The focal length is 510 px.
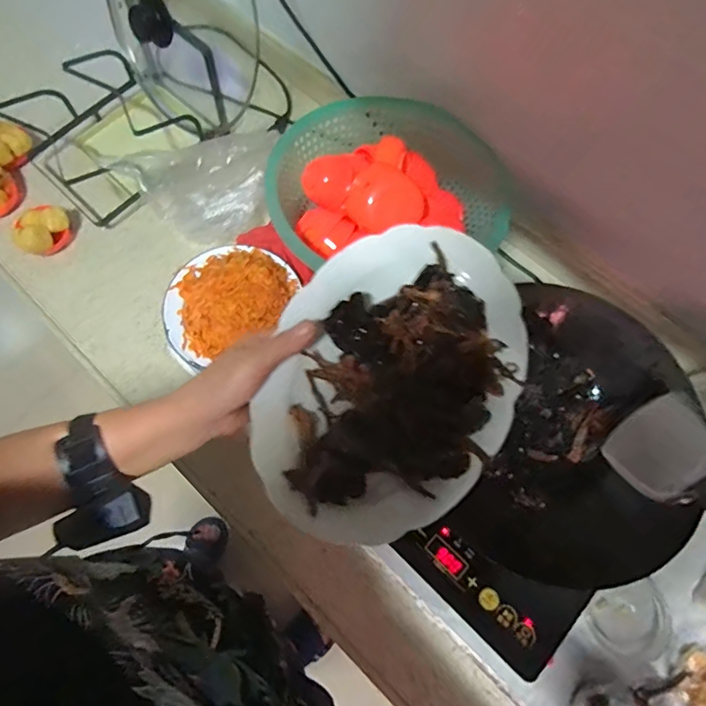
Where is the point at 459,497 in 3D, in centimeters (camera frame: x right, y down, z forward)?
(8.2, 11.4, 43.1)

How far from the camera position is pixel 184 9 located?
0.939m

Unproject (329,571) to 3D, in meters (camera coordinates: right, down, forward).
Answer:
(-0.033, 0.269, 0.658)

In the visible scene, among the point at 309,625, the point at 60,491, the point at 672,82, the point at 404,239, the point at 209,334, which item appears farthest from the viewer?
the point at 309,625

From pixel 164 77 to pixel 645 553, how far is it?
979 mm

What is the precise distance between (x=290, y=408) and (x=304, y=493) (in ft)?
0.227

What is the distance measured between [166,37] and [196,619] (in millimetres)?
698

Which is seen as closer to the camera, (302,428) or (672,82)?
(302,428)

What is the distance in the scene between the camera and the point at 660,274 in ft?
2.768

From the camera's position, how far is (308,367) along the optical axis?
0.455 m

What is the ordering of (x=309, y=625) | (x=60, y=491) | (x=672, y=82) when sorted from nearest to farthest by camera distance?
1. (x=60, y=491)
2. (x=672, y=82)
3. (x=309, y=625)

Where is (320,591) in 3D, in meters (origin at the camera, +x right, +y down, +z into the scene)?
(-0.045, 0.294, 0.659)

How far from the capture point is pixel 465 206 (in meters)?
0.653

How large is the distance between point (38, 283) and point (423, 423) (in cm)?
62.1

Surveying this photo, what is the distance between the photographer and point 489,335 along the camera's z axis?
47.8 cm

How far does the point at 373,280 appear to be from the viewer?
483mm

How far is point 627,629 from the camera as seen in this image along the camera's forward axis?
66.2 centimetres

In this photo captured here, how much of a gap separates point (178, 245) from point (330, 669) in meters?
1.133

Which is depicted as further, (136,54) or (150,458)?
(136,54)

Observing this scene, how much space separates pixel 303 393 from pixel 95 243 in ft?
1.672

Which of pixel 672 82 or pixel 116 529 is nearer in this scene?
pixel 116 529

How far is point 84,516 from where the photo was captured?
0.395m

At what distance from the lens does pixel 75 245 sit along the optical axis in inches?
29.13
